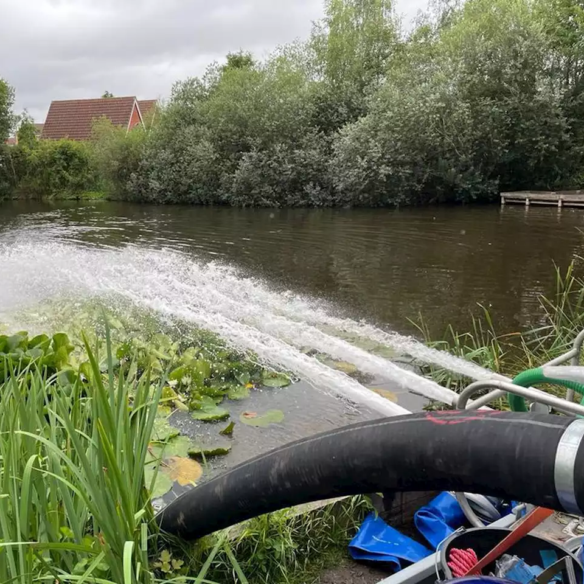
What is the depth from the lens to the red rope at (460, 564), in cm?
207.4
